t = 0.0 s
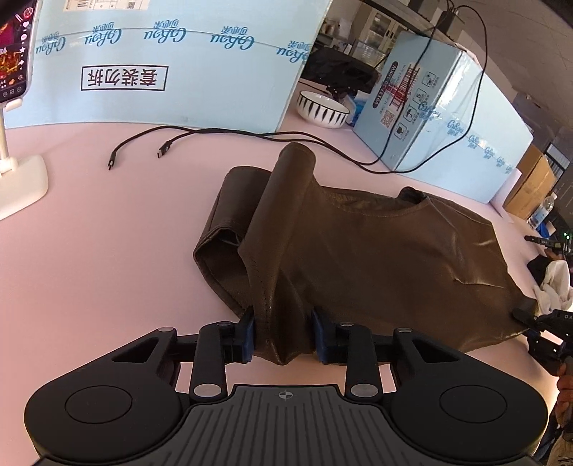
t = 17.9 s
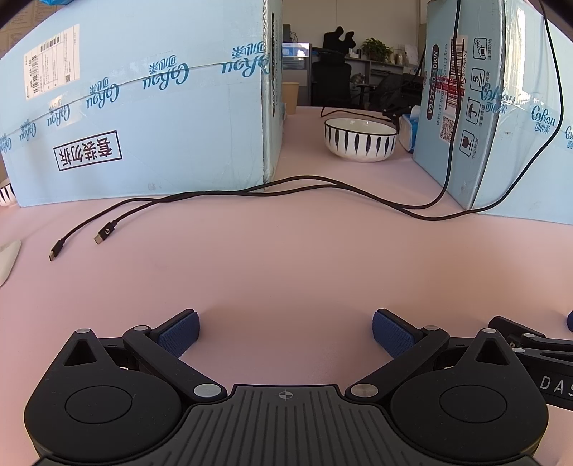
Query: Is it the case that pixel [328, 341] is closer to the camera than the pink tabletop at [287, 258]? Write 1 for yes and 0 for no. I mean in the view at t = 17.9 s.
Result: 1
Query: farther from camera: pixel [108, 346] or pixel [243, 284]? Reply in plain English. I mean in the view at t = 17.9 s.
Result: In terms of distance to the camera, between pixel [108, 346] and pixel [243, 284] the larger belongs to pixel [243, 284].
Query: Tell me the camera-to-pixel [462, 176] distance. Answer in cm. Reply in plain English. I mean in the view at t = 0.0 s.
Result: The estimated depth of pixel [462, 176] from the camera is 51.3 cm.
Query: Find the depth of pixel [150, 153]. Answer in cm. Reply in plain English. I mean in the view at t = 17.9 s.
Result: The depth of pixel [150, 153] is 25.0 cm.
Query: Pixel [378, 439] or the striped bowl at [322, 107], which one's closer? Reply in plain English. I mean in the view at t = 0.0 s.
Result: Measured from the camera, the closer of the striped bowl at [322, 107] and pixel [378, 439] is pixel [378, 439].
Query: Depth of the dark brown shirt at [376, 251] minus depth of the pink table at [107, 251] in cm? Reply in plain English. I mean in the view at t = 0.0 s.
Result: The dark brown shirt at [376, 251] sits deeper in the scene than the pink table at [107, 251], by 6.0 cm.
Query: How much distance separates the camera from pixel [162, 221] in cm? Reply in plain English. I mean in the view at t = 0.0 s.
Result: The estimated depth of pixel [162, 221] from the camera is 20.4 cm.
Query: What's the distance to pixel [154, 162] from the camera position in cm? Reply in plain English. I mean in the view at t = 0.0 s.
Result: Pixel [154, 162] has a depth from the camera of 25.3 cm.
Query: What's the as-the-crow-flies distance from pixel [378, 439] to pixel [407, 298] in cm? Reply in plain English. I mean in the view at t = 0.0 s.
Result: From pixel [378, 439] to pixel [407, 298] it is 18.3 cm.
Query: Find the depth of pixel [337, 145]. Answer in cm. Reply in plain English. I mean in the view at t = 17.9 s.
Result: The camera sees pixel [337, 145] at a depth of 34.9 cm.
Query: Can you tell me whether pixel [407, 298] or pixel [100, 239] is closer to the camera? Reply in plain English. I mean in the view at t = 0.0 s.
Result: For pixel [407, 298] versus pixel [100, 239], closer to the camera is pixel [100, 239].
